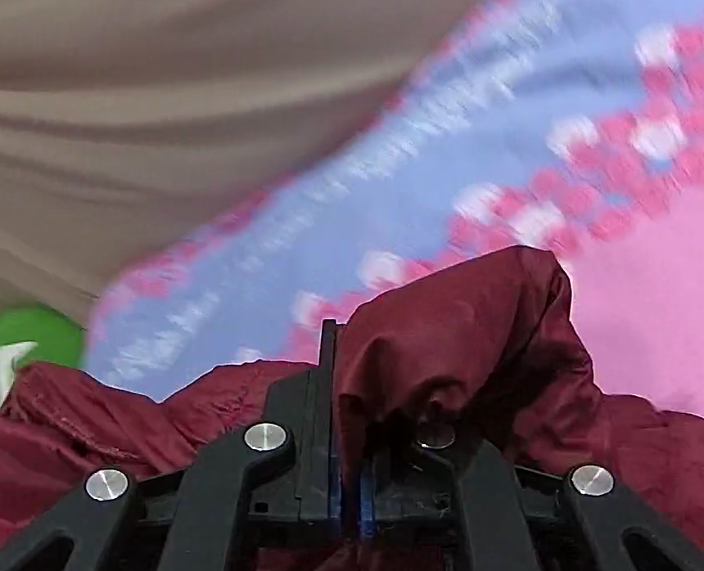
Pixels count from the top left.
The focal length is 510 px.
Relative to the camera, point (125, 384) sits at a depth of 0.709 metres.
The difference in camera distance, point (69, 343) minus point (104, 0), is 0.449 metres.
Ranking point (675, 161) and point (176, 325) by depth, the farther comes out as point (176, 325).
